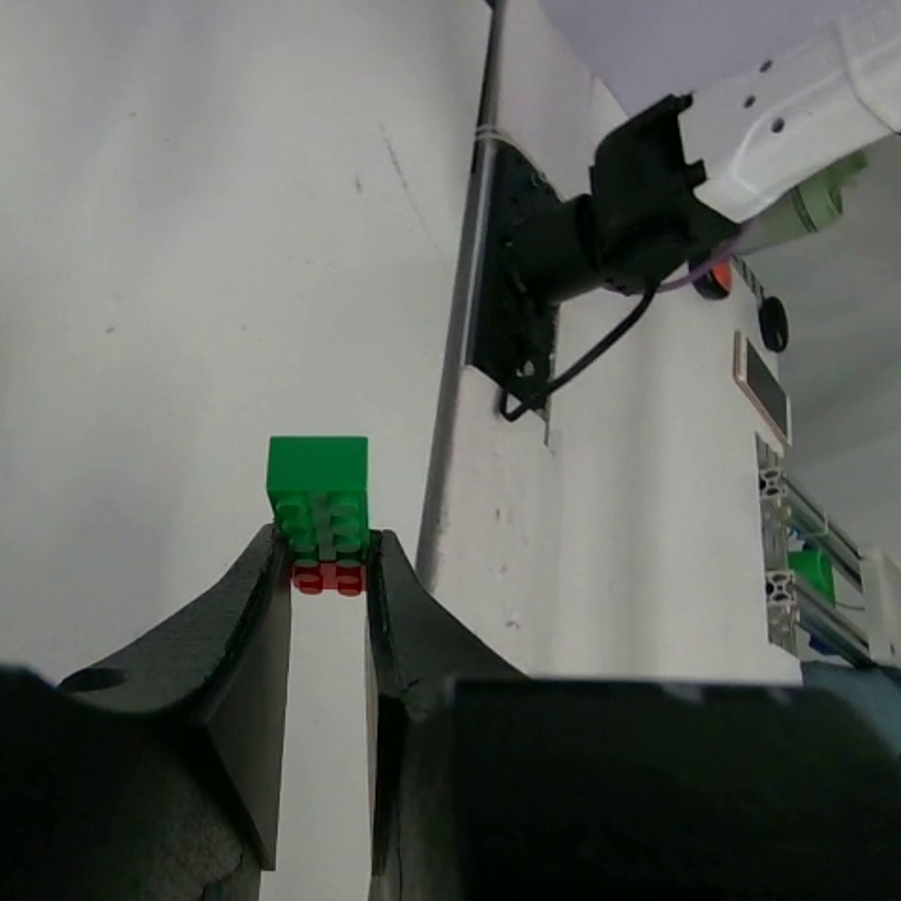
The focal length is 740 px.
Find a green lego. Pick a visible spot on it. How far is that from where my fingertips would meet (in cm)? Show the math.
Where the fingertips would meet: at (330, 542), depth: about 14.9 cm
Green lego: at (314, 473), depth: about 11.2 cm
Ahead = object depth - fingertip depth = 11.2 - 14.9 = -3.7 cm
Right of the fingertips: about -0.1 cm
Down from the fingertips: about -1.5 cm
Total distance = sqrt(ahead^2 + right^2 + down^2) = sqrt((-3.7)^2 + (-0.1)^2 + (-1.5)^2) = 4.0 cm
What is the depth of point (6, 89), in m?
0.29
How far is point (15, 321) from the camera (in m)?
0.27
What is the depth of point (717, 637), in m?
0.66
